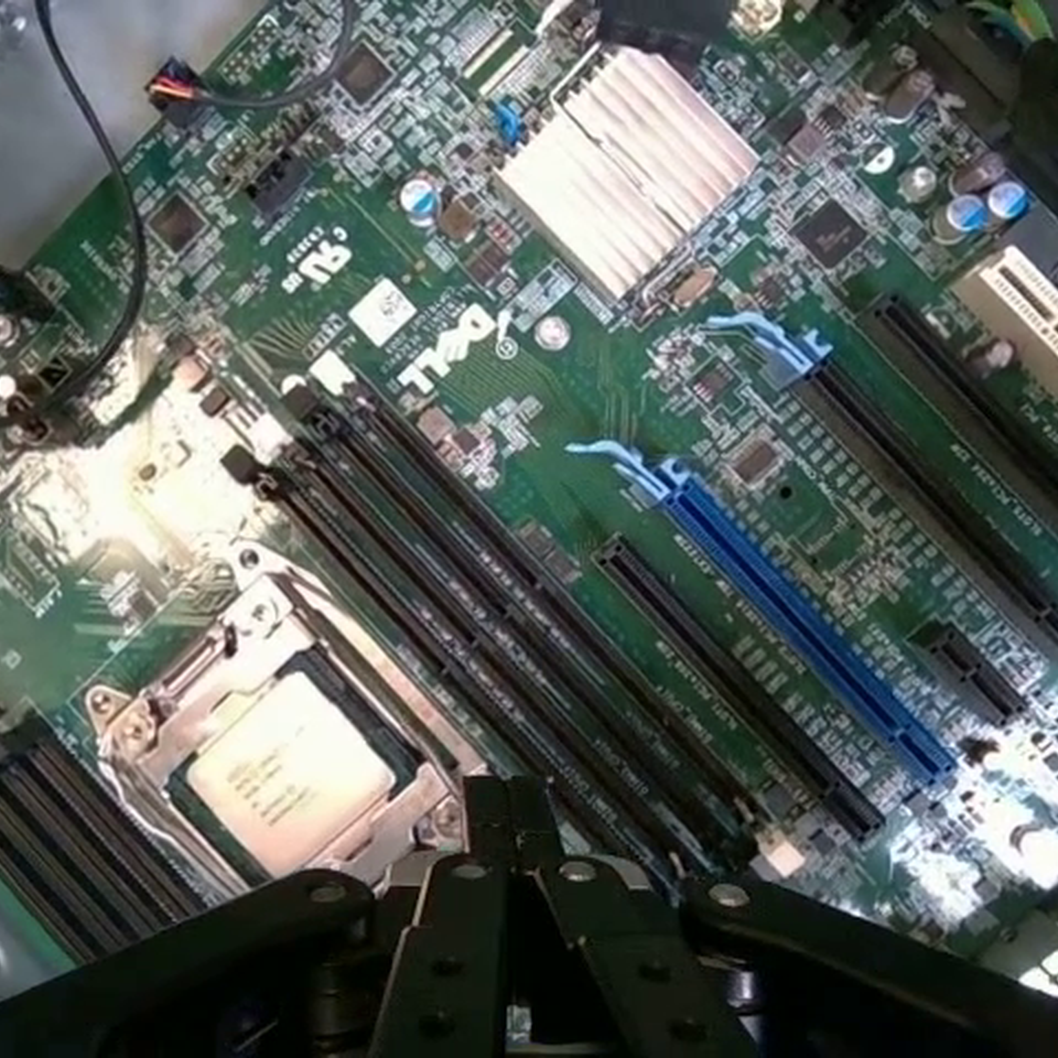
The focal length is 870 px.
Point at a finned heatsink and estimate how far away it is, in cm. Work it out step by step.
Location: (635, 159)
Edges: (550, 239), (699, 96)
Span in the image = sqrt((699 - 550)^2 + (239 - 96)^2) = 207 px
Actual span ≈ 4.4 cm
Depth = focal length * actual span / span in the image = 870 * 4.4 / 207 = 18.5 cm
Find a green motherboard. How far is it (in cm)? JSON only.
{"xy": [76, 552], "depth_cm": 22.3}
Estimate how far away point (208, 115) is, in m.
0.211
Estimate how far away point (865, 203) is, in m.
0.195
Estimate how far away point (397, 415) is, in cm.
20.9
